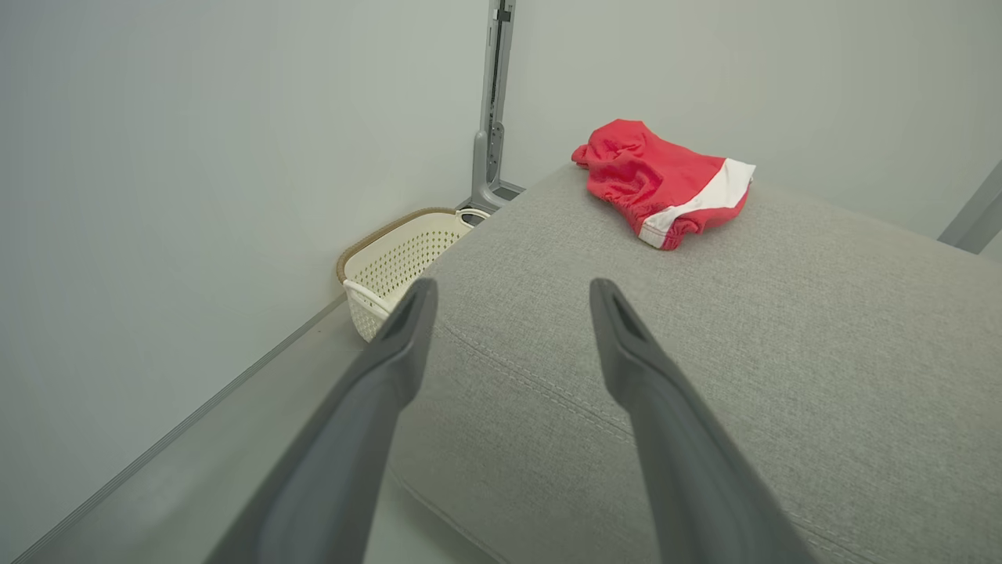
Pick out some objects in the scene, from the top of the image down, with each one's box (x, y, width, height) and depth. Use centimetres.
- gray metal stand: [470, 0, 54, 213], 99.6 cm
- red and white cloth: [571, 120, 184, 130], 34.9 cm
- cream plastic laundry basket: [337, 208, 152, 134], 68.6 cm

